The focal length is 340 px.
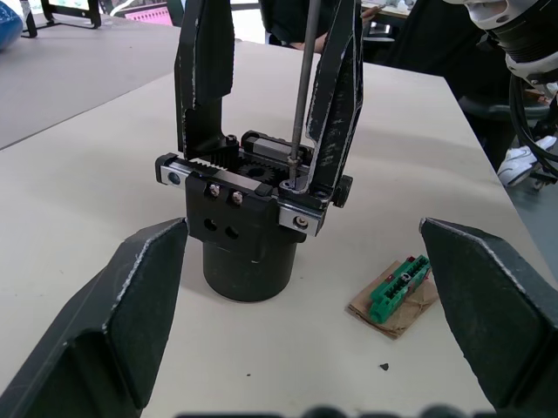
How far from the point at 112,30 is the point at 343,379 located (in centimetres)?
71.6

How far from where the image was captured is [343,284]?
0.611 feet

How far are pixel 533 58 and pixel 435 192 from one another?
12.1 centimetres

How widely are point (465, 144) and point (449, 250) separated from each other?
0.347 metres

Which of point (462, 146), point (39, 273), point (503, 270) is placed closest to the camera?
point (503, 270)

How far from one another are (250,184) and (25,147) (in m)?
0.228

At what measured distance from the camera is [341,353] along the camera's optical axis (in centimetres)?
15.1

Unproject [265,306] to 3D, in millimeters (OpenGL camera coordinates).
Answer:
(-7, -48, -169)

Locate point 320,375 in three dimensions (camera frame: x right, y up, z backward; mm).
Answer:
(17, -70, -142)

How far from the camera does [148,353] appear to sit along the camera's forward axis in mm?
70

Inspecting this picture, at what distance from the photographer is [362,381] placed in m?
0.141

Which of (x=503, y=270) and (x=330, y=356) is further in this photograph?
(x=330, y=356)

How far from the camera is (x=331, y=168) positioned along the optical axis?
0.419 ft

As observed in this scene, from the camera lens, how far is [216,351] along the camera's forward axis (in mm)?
145

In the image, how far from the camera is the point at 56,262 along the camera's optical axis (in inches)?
6.81

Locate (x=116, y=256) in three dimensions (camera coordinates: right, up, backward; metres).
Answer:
(-0.034, -0.010, -0.071)

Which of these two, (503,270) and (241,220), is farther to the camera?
(241,220)

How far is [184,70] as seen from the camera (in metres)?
0.125

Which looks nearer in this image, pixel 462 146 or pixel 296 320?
pixel 296 320

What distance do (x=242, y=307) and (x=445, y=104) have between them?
465mm

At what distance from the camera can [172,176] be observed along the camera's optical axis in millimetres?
149

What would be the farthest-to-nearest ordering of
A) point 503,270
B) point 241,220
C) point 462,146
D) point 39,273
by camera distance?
point 462,146 > point 39,273 > point 241,220 > point 503,270

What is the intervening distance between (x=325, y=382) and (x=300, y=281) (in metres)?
0.056
